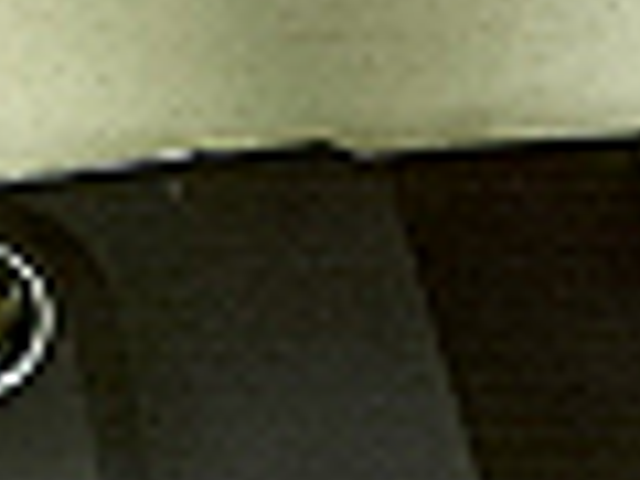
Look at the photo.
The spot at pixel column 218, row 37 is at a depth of 28.9 inches.
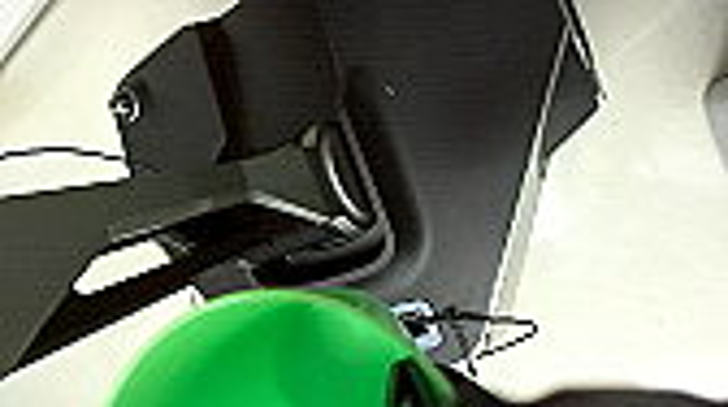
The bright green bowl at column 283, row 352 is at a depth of 6.6 inches.
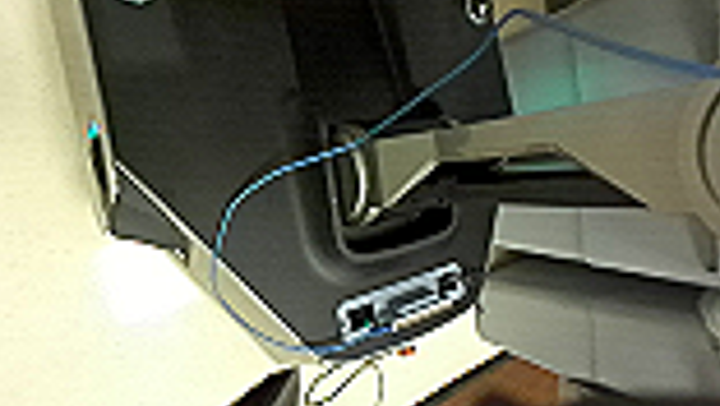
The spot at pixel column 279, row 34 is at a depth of 20.6 inches.
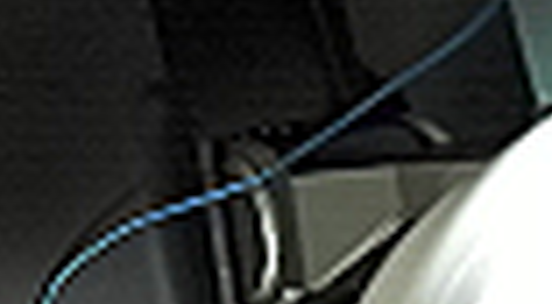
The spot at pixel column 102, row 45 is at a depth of 18.4 inches.
